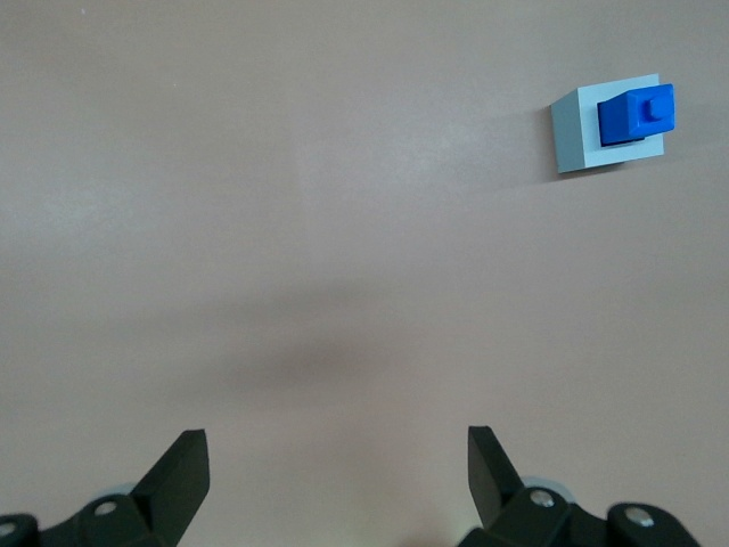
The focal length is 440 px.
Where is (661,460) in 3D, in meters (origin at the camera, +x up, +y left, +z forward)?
(-0.275, -0.429, 0.639)

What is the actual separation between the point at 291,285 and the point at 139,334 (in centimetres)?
23.3

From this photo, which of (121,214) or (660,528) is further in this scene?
(121,214)

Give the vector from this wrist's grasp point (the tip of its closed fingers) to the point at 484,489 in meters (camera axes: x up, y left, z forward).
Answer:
(-0.005, -0.041, -0.038)

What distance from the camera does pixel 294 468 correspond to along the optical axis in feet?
2.142

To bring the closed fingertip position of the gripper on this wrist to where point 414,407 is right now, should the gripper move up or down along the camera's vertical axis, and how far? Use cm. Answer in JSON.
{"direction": "down", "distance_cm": 14.0}

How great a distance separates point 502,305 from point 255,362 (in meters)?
0.360

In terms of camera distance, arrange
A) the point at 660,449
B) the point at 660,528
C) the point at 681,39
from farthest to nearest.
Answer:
the point at 660,449
the point at 681,39
the point at 660,528

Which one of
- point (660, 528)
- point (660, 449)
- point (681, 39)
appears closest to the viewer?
point (660, 528)

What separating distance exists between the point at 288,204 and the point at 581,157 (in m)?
0.371

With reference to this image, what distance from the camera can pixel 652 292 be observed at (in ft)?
1.982

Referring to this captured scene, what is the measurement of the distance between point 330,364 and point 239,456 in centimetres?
20.1

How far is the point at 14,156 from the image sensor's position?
1.952ft

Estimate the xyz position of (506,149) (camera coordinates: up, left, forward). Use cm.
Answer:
(16.5, -18.1, 58.0)

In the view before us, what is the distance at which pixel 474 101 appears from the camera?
57.3 cm

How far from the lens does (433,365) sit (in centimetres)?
62.6

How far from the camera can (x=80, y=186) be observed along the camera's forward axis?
0.599 meters

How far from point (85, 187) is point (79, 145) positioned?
57mm

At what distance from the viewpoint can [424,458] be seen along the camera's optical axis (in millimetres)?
647

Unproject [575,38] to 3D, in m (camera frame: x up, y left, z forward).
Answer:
(0.304, -0.265, 0.559)

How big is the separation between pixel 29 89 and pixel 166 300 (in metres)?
0.332

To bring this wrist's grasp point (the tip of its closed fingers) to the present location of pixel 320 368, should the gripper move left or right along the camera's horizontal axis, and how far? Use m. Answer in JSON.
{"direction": "left", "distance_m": 0.060}

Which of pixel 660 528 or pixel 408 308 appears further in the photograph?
pixel 408 308

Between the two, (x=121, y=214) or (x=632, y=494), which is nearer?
(x=121, y=214)

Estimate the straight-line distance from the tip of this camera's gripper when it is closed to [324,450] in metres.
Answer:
0.538

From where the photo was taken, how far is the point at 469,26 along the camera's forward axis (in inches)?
22.04

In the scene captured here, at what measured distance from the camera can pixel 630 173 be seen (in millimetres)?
581
